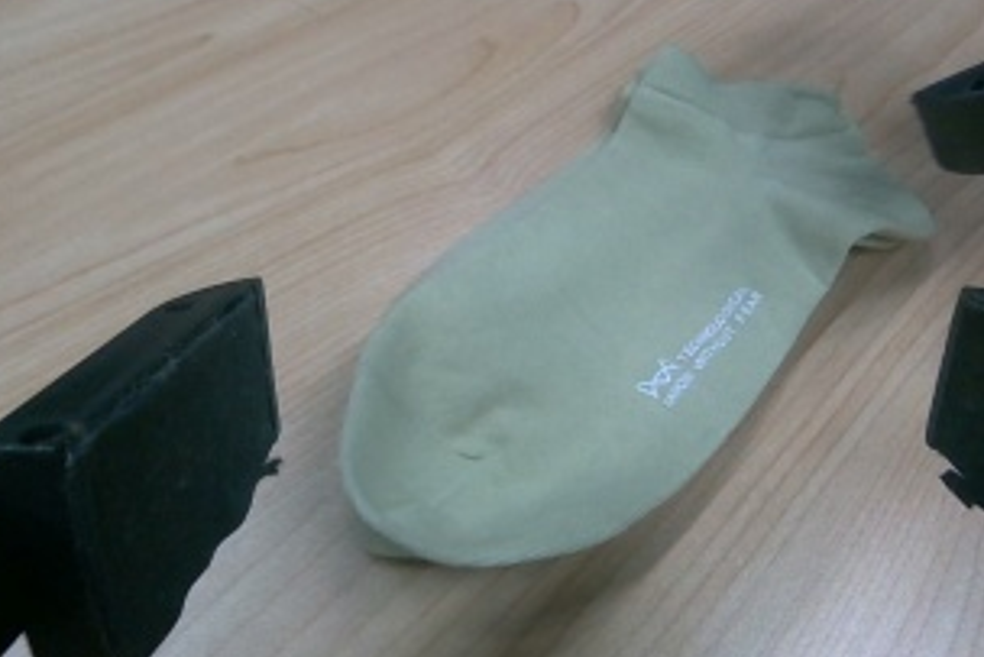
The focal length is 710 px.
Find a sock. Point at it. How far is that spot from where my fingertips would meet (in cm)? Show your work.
Where the fingertips would meet: at (597, 335), depth ≈ 11.4 cm
Sock: at (613, 351), depth ≈ 17.9 cm
Ahead = object depth − fingertip depth = 17.9 − 11.4 = 6.5 cm
Right of the fingertips ≈ 1.0 cm
Down from the fingertips ≈ 0.8 cm
Distance = √(ahead² + right² + down²) = √(6.5² + 1.0² + 0.8²) = 6.6 cm
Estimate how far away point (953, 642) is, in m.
0.15
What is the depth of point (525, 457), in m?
0.16
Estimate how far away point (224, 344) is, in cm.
7.8
